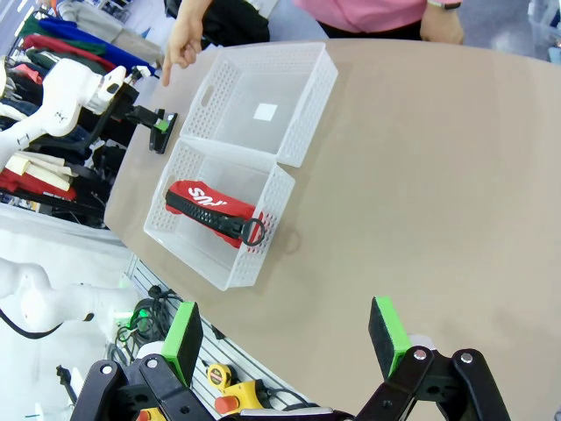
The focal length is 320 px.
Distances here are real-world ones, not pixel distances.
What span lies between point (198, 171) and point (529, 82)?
0.65 m

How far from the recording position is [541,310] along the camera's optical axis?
27.3cm

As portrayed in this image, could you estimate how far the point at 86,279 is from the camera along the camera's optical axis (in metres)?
1.80

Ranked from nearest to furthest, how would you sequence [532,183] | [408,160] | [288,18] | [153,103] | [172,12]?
1. [532,183]
2. [408,160]
3. [153,103]
4. [172,12]
5. [288,18]

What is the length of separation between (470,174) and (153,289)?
85.0cm

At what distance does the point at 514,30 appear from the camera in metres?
1.08

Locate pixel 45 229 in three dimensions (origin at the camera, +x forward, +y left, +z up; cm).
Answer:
(167.8, 153.5, -9.0)

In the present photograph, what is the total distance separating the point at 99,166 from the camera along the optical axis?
10.801 ft

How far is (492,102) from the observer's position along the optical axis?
0.36m

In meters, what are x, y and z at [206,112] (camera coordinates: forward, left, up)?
(0.661, 0.163, 0.225)

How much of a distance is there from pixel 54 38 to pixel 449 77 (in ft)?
6.34

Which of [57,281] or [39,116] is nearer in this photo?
[39,116]

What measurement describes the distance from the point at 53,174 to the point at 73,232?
0.51 metres

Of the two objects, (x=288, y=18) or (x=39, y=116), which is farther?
(x=288, y=18)

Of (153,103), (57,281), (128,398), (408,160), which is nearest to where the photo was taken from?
(128,398)

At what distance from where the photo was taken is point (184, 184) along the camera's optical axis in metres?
0.59

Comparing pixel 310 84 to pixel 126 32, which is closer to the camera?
pixel 310 84

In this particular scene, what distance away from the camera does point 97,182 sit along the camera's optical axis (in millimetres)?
2681

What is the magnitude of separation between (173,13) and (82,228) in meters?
1.70

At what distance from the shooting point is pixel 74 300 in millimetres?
760

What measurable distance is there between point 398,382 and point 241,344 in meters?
0.47

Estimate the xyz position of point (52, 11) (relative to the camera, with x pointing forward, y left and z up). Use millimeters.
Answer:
(1971, 2152, 1915)

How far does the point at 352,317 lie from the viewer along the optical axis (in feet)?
1.36
